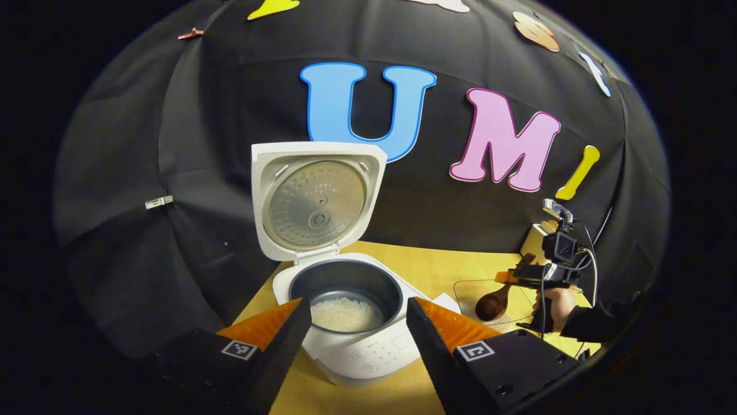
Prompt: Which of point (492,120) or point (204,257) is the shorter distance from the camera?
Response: point (492,120)

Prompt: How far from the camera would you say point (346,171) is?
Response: approx. 0.339 m

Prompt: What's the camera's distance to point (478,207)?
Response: approx. 0.590 m

